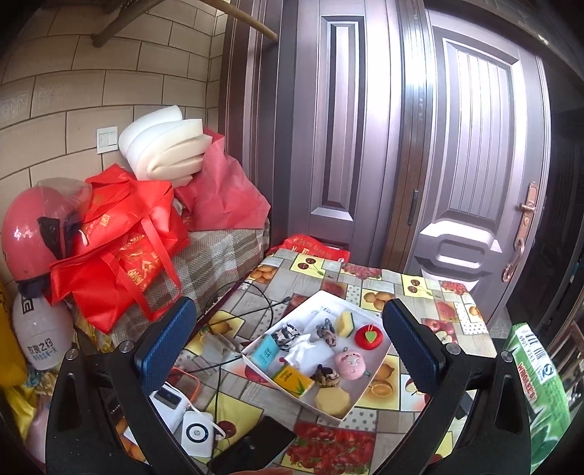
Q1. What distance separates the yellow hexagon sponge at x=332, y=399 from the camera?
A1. About 13.6 in

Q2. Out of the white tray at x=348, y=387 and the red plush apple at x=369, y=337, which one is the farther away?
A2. The red plush apple

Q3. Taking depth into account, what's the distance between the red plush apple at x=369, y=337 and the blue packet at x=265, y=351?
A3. About 9.3 in

